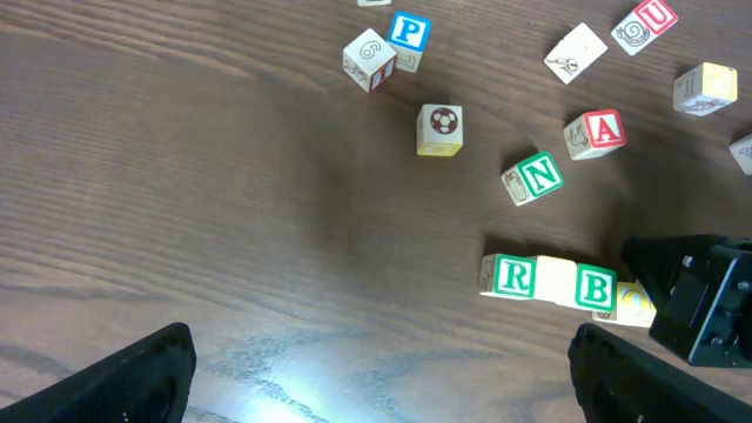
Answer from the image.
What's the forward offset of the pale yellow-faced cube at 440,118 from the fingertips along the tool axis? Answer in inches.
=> Approximately 8.4 in.
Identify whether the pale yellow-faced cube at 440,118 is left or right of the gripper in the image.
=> Should be right.
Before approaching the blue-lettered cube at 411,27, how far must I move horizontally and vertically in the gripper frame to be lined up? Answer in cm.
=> It's 2.6 cm right and 7.1 cm up in the gripper's frame.
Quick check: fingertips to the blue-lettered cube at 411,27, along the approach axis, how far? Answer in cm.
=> Estimated 25.8 cm.
